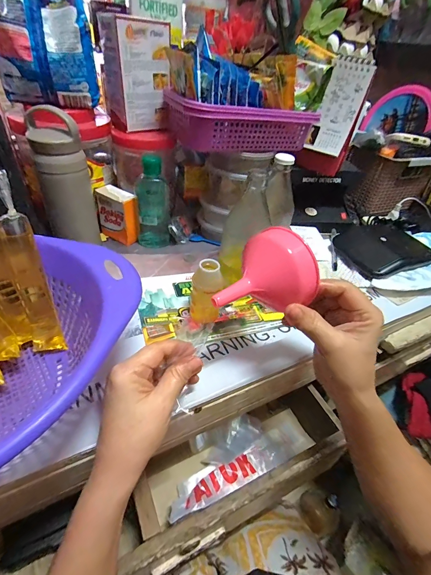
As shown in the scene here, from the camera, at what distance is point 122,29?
14.08 inches

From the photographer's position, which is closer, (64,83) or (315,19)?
(64,83)

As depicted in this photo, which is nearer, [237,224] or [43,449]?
[43,449]

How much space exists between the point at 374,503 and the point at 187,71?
1.761ft

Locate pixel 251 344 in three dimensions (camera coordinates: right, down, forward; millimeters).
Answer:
(46, 73, 367)

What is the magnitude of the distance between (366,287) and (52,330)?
46.0 centimetres

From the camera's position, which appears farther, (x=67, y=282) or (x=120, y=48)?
(x=120, y=48)

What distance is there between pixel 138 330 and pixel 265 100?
349 mm

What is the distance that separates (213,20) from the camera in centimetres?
57.1

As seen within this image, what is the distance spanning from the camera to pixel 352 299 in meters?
0.260

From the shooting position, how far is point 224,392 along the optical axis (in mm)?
322

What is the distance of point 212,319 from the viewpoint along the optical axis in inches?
15.27

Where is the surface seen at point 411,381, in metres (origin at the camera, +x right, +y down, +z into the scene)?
(0.427, 0.205, 0.621)

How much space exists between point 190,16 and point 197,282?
57.1 cm

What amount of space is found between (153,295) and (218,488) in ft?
0.869

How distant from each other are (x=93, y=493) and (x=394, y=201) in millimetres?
774

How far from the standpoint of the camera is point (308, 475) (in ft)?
1.151

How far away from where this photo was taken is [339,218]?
0.600 metres

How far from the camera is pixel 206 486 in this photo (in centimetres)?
36.2

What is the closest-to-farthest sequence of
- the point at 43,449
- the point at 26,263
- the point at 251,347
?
the point at 43,449 < the point at 26,263 < the point at 251,347

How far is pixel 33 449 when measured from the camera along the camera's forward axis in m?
0.250

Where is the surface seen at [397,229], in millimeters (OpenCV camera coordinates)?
(361, -114, 566)

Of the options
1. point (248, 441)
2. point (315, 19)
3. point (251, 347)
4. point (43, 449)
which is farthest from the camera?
point (315, 19)
